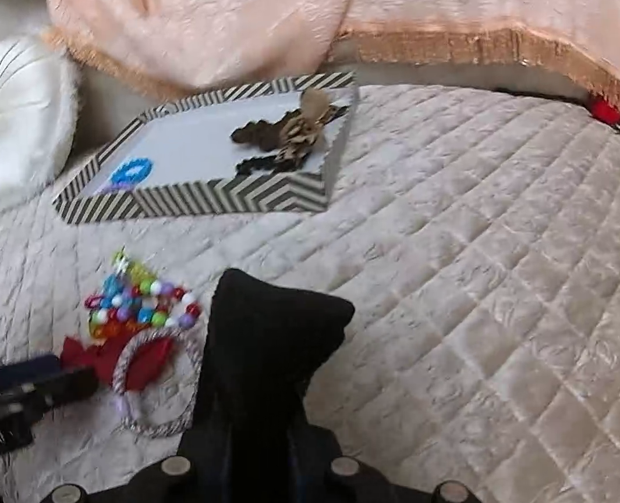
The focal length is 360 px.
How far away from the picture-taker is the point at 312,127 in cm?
31.0

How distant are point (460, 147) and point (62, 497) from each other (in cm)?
35.2

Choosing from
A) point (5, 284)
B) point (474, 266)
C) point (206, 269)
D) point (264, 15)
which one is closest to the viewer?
point (474, 266)

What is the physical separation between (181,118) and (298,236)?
0.344m

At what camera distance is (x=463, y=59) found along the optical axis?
374 millimetres

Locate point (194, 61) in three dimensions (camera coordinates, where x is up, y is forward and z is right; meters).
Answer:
(0.275, 0.436, -0.149)

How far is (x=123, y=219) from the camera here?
1.106ft

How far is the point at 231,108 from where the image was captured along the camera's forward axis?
45.9 cm

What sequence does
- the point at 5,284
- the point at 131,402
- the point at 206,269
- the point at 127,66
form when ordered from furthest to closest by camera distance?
the point at 127,66
the point at 5,284
the point at 206,269
the point at 131,402

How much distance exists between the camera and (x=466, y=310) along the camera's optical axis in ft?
0.611

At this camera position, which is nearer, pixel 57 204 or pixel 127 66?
pixel 57 204

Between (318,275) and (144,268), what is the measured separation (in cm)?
13.5

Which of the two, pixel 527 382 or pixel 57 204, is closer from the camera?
pixel 527 382

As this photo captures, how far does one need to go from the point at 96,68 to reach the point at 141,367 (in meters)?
0.606

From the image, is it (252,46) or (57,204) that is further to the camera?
(252,46)

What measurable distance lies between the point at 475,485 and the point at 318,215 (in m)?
0.208

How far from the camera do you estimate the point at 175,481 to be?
59 mm

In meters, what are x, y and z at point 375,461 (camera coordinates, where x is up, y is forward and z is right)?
(-0.090, 0.136, 0.032)

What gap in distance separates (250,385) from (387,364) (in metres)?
0.088

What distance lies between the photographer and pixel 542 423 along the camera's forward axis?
13.1 cm

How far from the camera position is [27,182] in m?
0.478

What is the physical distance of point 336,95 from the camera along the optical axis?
1.357ft

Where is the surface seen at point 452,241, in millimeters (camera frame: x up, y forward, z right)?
(9, 226, 96)
